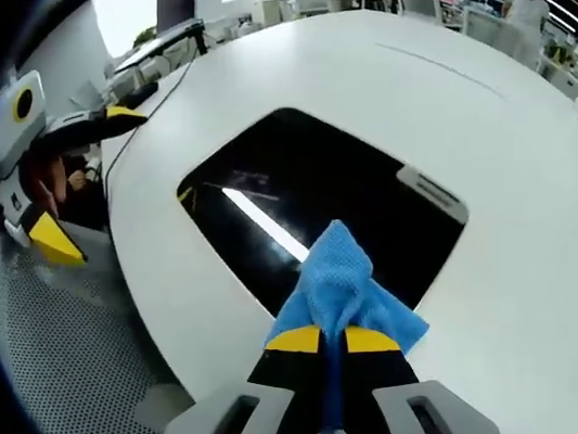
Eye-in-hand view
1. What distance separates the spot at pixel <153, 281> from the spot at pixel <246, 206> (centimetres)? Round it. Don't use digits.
Eleven centimetres.
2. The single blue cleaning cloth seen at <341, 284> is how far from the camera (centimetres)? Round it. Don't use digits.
Eleven centimetres.
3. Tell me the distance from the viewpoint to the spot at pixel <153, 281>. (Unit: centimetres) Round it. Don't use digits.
Seventeen centimetres.
